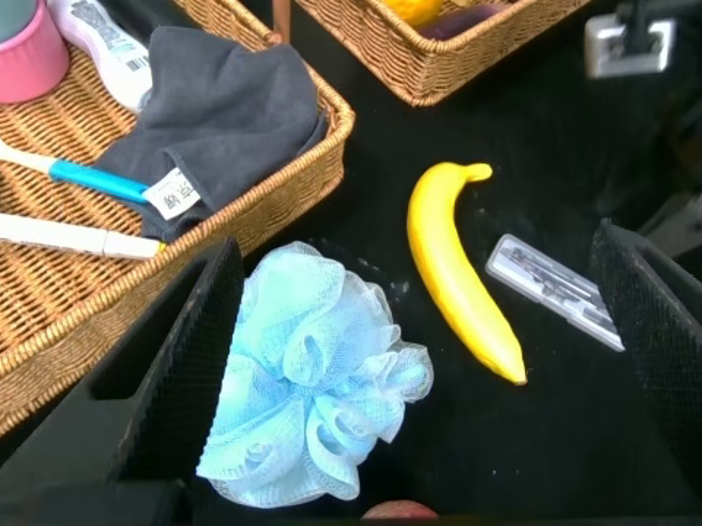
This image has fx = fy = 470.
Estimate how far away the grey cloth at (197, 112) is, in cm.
34.4
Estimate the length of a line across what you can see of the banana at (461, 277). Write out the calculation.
Actual span ≈ 15.4 cm
Edges: (442, 164), (475, 357)
Span in the image = √((475 − 442)² + (357 − 164)²) = 196 px
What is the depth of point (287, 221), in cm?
36.1
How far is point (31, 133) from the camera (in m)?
0.356
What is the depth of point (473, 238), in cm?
38.9
